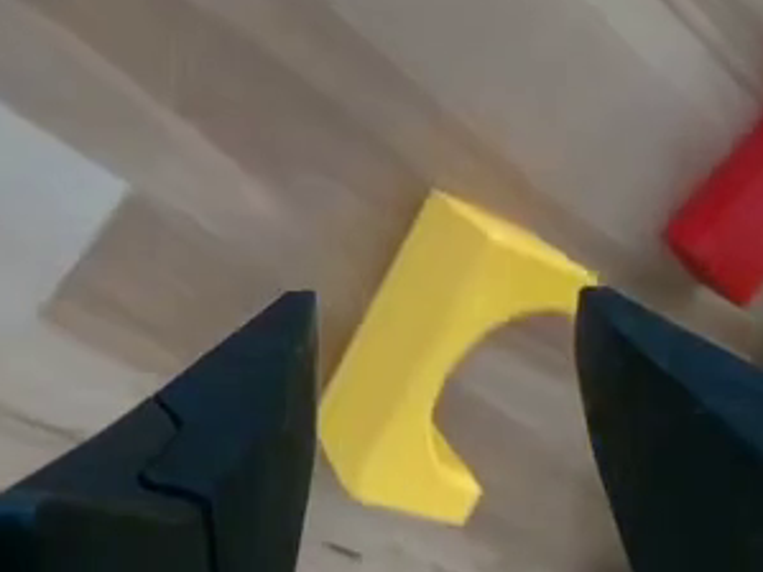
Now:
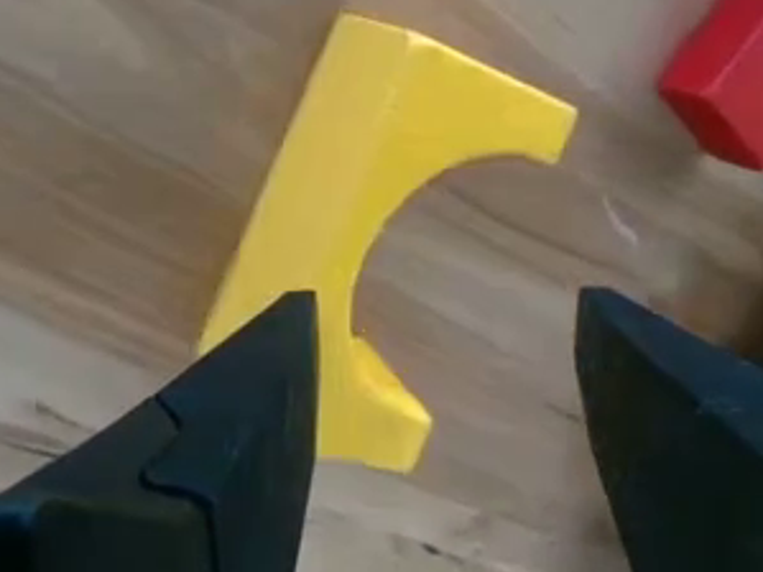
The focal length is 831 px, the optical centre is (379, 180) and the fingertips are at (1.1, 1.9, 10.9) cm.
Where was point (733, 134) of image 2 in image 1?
[723, 273]
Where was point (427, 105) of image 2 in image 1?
[494, 270]
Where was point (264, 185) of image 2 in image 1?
[365, 314]
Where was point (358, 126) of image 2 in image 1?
[438, 286]
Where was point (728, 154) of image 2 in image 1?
[719, 288]
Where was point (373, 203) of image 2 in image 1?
[453, 335]
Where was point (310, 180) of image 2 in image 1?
[399, 316]
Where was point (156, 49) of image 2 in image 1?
[289, 210]
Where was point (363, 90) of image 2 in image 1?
[446, 255]
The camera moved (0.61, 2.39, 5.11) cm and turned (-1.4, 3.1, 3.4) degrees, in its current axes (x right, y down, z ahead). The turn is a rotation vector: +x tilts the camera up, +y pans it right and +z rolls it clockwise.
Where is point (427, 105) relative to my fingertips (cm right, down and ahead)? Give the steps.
Same point in image 1: (494, 270)
Lens distortion: small
Corrected for the turn = (494, 270) rotated by (1.4, -3.1, -3.4) degrees = (453, 243)
Disparity in y = 243 - 105 = 138 px
Pixels from centre = 243 - 180 = 63 px
Depth = (focal length · move down - pixels from centre · move ahead) / disparity = (831 · 2.39 - 63 · 5.11) / 138 = (1986.09 - 321.93) / 138 = 1664.16 / 138 = 12.1 cm
Right of the camera = (x - centre x) · depth / focal length = (427 - 379) · 12.1 / 831 = 0.7 cm
Down from the camera = (y - centre y) · depth / focal length = (105 - 180) · 12.1 / 831 = -1.1 cm
From the fingertips = (right, down, depth) - fingertips = (0.7, -1.1, 12.1) - (1.1, 1.9, 10.9) = (-0.4, -3.0, 1.2) cm
Would the fingertips close on that exact spot? no
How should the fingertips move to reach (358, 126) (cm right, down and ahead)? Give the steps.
Same point in image 1: (438, 286)
Lens distortion: small
Corrected for the turn = (438, 286) rotated by (1.4, -3.1, -3.4) degrees = (398, 263)
Disparity in y = 263 - 126 = 137 px
Pixels from centre = 263 - 180 = 83 px
Depth = (focal length · move down - pixels from centre · move ahead) / disparity = (831 · 2.39 - 83 · 5.11) / 137 = (1986.09 - 424.13) / 137 = 1561.96 / 137 = 11.4 cm
Right of the camera = (x - centre x) · depth / focal length = (358 - 379) · 11.4 / 831 = -0.3 cm
Down from the camera = (y - centre y) · depth / focal length = (126 - 180) · 11.4 / 831 = -0.7 cm
From the fingertips = (right, down, depth) - fingertips = (-0.3, -0.7, 11.4) - (1.1, 1.9, 10.9) = (-1.4, -2.6, 0.5) cm
Would the fingertips close on that exact spot? no
